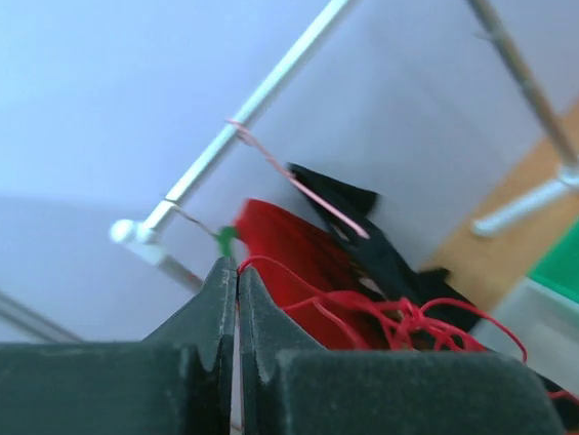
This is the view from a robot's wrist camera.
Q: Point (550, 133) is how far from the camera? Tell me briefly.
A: 71.5cm.
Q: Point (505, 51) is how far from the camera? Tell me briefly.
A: 60.7cm.
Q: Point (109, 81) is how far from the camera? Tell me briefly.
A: 60.8cm.
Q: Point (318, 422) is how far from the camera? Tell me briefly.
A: 3.2cm.
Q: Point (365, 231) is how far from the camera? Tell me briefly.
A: 46.3cm.
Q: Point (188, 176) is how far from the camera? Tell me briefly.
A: 48.2cm.
